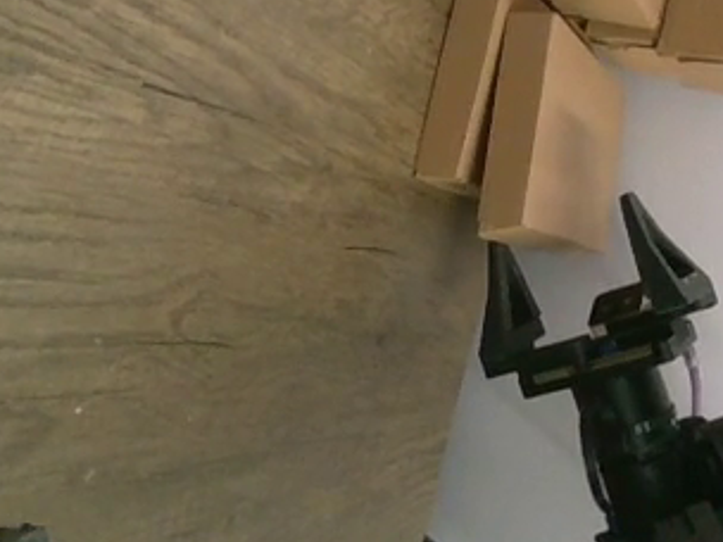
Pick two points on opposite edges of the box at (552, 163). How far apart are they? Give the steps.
Actual size ≈ 14.1 cm
Edges: (541, 245), (571, 28)
Apparent size = √((571 − 541)² + (245 − 28)²) = 219 px
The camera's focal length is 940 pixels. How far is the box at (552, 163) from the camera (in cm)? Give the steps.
Depth = focal length × actual size / apparent size = 940 × 14.1 / 219 = 60.5 cm
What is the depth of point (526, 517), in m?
0.777
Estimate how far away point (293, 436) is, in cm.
52.2
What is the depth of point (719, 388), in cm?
72.9
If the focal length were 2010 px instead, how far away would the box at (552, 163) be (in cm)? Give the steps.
Depth = focal length × actual size / apparent size = 2010 × 14.1 / 219 = 129.4 cm
